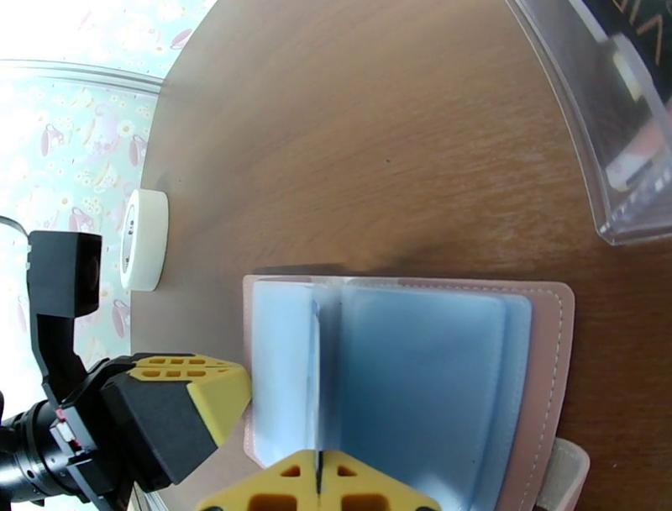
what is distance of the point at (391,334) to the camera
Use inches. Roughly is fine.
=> 5 in.
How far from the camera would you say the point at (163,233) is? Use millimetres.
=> 330 mm.
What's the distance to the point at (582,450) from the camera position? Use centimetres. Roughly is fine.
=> 7 cm.
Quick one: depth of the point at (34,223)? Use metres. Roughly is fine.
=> 0.43 m.
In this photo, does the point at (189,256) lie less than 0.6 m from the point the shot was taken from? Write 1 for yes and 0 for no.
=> 1
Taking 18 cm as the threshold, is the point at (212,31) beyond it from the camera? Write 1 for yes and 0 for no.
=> 1
